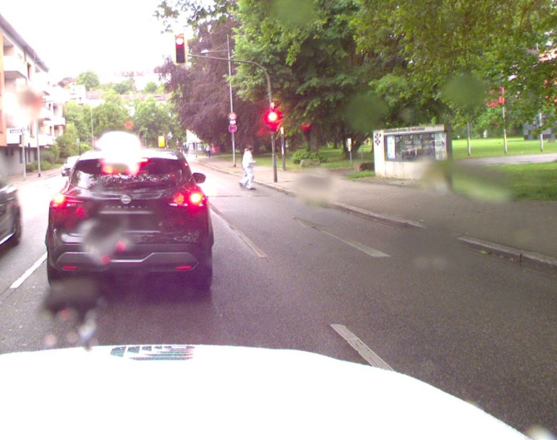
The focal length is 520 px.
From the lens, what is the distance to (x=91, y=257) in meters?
4.98

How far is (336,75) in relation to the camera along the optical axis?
33.9m

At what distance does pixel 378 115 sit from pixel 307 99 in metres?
4.31

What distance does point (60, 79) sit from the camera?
63.3 meters

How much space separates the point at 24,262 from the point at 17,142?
33438 mm

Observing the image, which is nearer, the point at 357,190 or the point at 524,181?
the point at 524,181

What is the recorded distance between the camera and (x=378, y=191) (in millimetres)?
16615

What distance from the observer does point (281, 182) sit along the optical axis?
2299 centimetres

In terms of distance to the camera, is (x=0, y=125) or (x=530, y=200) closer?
(x=530, y=200)

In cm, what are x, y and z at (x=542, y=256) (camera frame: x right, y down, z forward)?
(317, 39, 776)

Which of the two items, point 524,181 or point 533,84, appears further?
point 533,84

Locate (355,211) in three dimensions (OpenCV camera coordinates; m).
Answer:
(1.69, -0.24, 13.50)

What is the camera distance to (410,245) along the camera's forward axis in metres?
9.05

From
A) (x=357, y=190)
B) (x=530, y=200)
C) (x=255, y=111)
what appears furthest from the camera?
(x=255, y=111)

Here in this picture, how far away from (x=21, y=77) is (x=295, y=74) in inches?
889

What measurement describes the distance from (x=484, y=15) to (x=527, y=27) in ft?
15.8

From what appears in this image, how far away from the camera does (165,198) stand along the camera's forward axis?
5.12 meters

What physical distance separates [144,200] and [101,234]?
1.80ft

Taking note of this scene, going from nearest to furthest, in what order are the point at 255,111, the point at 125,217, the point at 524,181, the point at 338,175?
the point at 125,217, the point at 524,181, the point at 338,175, the point at 255,111

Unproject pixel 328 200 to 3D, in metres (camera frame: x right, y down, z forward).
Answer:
(1.24, -0.57, 15.42)

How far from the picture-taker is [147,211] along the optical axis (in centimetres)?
513

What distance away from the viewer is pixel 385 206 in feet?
43.4

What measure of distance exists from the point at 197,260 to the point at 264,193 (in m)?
13.6
